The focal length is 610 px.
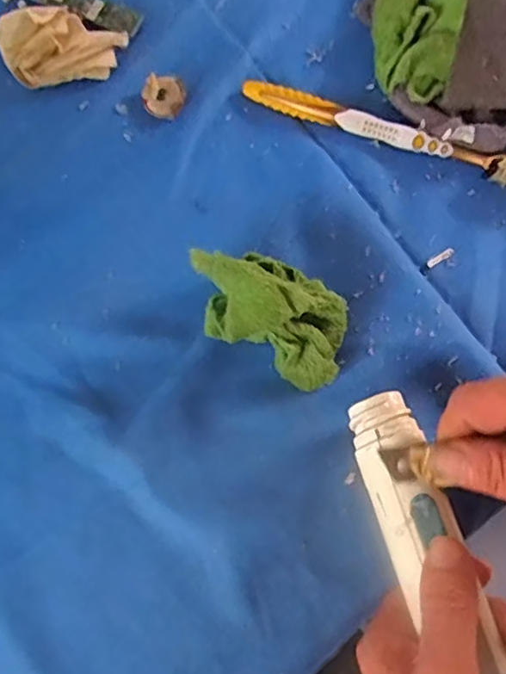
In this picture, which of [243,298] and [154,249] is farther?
[154,249]

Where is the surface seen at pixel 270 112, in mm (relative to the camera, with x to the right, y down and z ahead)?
(12, -136, 396)

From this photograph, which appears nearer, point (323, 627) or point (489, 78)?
point (323, 627)

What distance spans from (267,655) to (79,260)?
232 mm

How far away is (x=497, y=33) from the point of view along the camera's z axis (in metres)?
0.369

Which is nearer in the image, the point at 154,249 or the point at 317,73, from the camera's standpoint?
the point at 154,249

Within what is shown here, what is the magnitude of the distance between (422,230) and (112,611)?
266mm

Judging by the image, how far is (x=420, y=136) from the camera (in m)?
0.372

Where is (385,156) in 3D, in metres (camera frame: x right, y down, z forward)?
(0.081, -0.107, 0.379)

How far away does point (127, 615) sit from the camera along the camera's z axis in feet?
0.945

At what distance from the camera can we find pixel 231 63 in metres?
0.409

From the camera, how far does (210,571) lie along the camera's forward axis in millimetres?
292

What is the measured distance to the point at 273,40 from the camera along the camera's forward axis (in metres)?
0.419

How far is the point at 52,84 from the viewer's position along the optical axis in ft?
1.334

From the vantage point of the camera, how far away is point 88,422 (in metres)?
0.323

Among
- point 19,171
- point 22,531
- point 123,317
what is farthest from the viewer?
point 19,171

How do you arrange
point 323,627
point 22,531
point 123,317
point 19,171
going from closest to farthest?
point 323,627, point 22,531, point 123,317, point 19,171

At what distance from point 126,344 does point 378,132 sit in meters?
0.196

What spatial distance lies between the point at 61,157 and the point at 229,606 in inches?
10.91

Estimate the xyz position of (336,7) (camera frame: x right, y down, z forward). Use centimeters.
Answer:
(5.6, -21.2, 42.5)

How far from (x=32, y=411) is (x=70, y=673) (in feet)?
0.433

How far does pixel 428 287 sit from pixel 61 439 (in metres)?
0.215

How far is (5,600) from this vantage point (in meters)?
0.293
